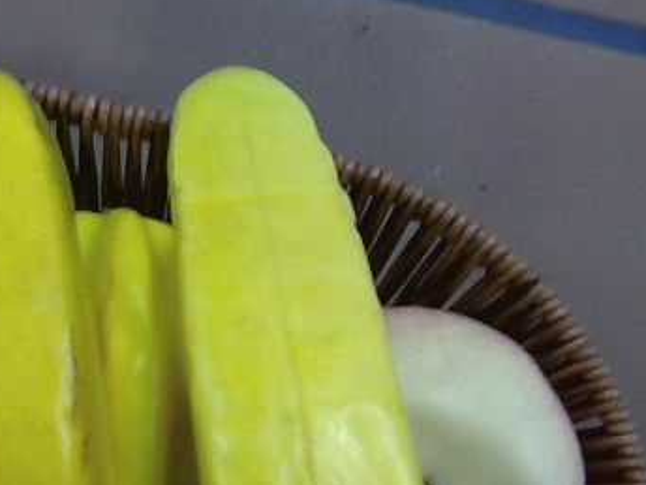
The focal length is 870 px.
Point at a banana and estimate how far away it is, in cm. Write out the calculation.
Location: (312, 480)
Edge pixels: (195, 438), (403, 406)
Apparent size = sqrt((403 - 195)^2 + (438 - 406)^2) = 210 px
Physical size ≈ 3.1 cm
Depth = focal length * physical size / apparent size = 870 * 3.1 / 210 = 12.8 cm
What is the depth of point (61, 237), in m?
0.180
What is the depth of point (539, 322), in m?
0.235
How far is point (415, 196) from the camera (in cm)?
23.3
